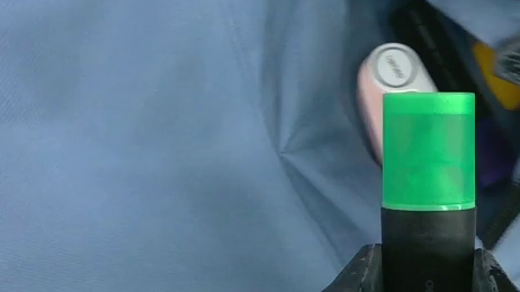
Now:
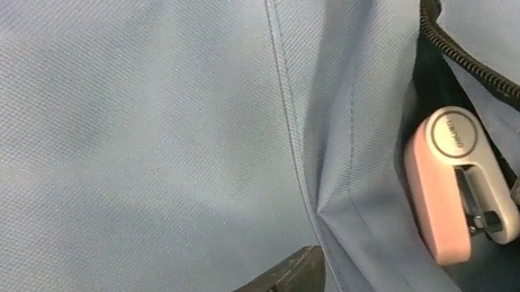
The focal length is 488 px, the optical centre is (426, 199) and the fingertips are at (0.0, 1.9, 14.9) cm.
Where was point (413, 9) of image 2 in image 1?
out of view
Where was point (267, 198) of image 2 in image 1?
[232, 145]
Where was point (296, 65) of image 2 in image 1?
[246, 24]
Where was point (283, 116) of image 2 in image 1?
[239, 71]
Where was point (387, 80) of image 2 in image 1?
[326, 29]
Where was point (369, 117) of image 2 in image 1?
[315, 64]
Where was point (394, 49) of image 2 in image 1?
[328, 1]
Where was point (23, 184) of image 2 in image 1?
[18, 151]
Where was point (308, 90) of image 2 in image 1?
[259, 45]
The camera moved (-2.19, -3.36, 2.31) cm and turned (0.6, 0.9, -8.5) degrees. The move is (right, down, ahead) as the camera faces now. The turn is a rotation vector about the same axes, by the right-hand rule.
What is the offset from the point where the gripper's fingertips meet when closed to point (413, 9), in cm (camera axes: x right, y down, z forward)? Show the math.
Match in image 1: out of view, so can't triangulate
Estimated depth ~ 16.8 cm
Right of the camera = (x - centre x) * depth / focal length = (413 - 426) * 16.8 / 488 = -0.4 cm
Down from the camera = (y - centre y) * depth / focal length = (9 - 199) * 16.8 / 488 = -6.5 cm
Offset = (right, down, depth) - fingertips = (-0.4, -6.5, 16.8) - (0.0, 1.9, 14.9) = (-0.4, -8.4, 1.9) cm
Between the fingers? no
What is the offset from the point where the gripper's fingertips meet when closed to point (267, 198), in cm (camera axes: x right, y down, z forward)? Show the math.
Match in image 1: (232, 145)
Lens distortion: small
With the camera's turn undone = (232, 145) rotated by (-0.6, -0.9, 8.5) degrees = (233, 121)
Parallax in y = 121 - 198 = -77 px
Pixels from centre = 121 - 199 = -78 px
Depth = (focal length * move down - pixels from centre * move ahead) / parallax = (488 * (-3.36) - (-78) * 2.31) / (-77) = (-1639.68 - (-180.18)) / (-77) = -1459.5 / (-77) = 19.0 cm
Right of the camera = (x - centre x) * depth / focal length = (267 - 426) * 19.0 / 488 = -6.2 cm
Down from the camera = (y - centre y) * depth / focal length = (198 - 199) * 19.0 / 488 = 0.0 cm
Offset = (right, down, depth) - fingertips = (-6.2, 0.0, 19.0) - (0.0, 1.9, 14.9) = (-6.2, -1.9, 4.1) cm
Between the fingers? no
